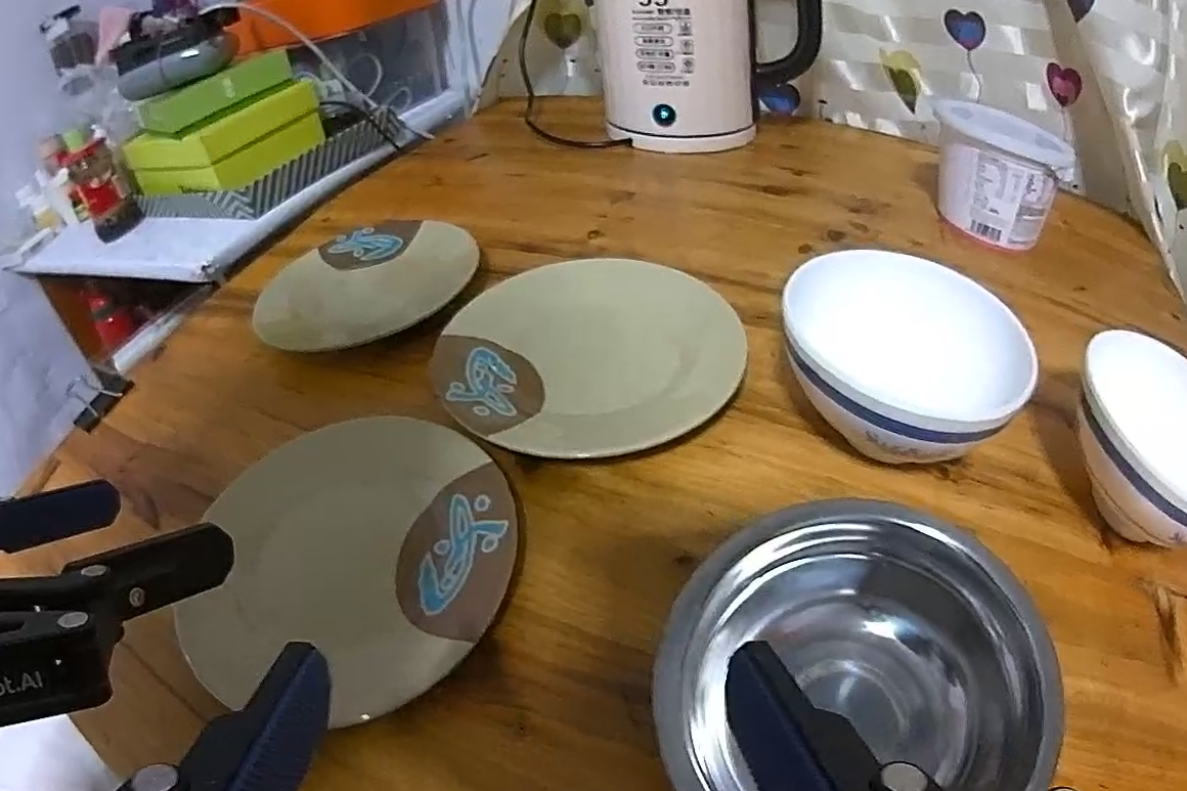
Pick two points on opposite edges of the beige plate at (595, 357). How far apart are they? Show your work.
Physical size ≈ 15.0 cm
Opposite edges: (432, 358), (746, 358)
Size in pixels = 746 - 432 = 314 px
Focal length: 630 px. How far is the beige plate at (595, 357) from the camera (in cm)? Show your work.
Depth = focal length * physical size / size in pixels = 630 * 15.0 / 314 = 30.1 cm
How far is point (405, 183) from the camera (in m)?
0.521
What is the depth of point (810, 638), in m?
0.193
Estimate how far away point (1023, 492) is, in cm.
21.7
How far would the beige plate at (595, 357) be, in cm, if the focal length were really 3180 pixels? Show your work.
Depth = focal length * physical size / size in pixels = 3180 * 15.0 / 314 = 151.9 cm
